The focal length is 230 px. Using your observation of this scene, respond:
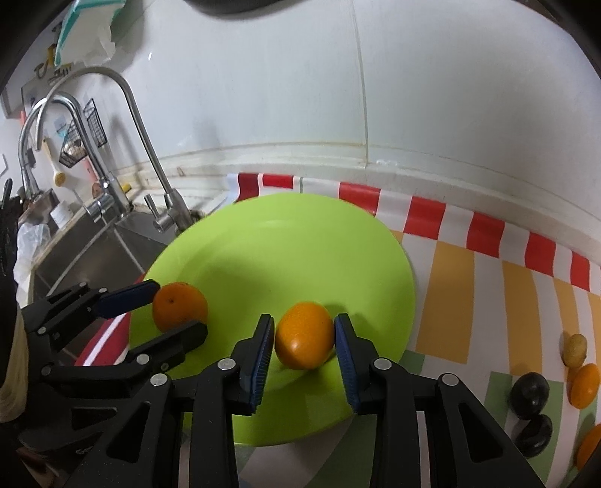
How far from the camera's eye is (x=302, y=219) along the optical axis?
209mm

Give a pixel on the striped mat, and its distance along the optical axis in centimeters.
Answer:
(469, 300), 13.6 centimeters

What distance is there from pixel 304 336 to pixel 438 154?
193 mm

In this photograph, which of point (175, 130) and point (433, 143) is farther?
point (175, 130)

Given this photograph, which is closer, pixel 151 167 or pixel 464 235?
pixel 464 235

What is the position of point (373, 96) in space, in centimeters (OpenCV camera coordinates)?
(6.1, -14.3, 16.2)

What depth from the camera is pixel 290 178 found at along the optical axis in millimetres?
245

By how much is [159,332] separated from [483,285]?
0.25 metres

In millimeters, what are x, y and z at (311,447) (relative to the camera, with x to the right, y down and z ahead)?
(4, 100, 92)

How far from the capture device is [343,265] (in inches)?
6.64

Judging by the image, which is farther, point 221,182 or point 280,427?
point 221,182

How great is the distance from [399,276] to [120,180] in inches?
28.54

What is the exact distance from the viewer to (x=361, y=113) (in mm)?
179

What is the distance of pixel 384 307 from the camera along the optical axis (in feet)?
0.43

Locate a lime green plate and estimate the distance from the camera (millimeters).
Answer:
[285,244], 198 millimeters

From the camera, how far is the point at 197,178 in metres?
0.33

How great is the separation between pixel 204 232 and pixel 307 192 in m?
0.12

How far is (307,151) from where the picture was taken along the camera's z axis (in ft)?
0.76

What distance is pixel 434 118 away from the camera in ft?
0.49
